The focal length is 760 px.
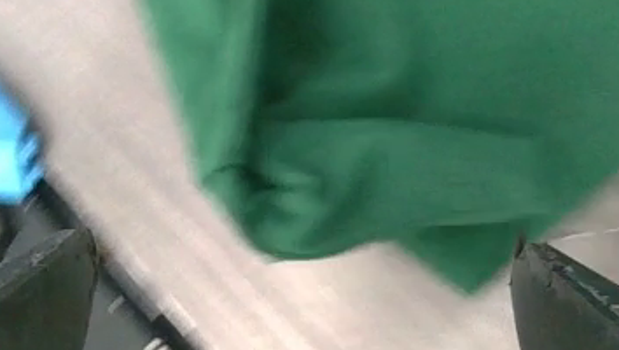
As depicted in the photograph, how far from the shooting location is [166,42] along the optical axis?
271 mm

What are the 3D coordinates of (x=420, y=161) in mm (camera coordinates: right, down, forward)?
(31, -4, 210)

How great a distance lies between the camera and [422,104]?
22.4 cm

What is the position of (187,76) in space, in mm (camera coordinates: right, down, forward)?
(-42, -34, 262)

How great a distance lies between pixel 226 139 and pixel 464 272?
0.269 ft

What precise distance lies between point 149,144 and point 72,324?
152 mm

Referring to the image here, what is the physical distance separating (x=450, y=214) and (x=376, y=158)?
0.026 m

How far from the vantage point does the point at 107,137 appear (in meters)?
0.298

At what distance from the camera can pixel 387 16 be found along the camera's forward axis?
0.748 feet

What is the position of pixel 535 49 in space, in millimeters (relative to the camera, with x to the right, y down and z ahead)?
(62, -34, 205)

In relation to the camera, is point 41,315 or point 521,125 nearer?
point 41,315

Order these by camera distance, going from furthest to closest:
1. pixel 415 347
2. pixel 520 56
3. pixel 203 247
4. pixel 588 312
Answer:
pixel 203 247
pixel 415 347
pixel 520 56
pixel 588 312

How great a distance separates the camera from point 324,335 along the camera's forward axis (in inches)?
9.73

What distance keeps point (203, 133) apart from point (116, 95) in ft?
0.204

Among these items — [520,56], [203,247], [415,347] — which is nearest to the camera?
[520,56]

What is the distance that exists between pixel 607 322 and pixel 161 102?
8.22 inches

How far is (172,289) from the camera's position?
0.282 metres

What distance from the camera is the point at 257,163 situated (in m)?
0.231

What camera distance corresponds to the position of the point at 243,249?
0.264 meters

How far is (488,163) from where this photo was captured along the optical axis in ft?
0.674

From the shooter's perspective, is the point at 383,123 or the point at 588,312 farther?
the point at 383,123

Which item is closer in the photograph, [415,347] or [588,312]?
[588,312]

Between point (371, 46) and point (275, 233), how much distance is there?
0.064 metres
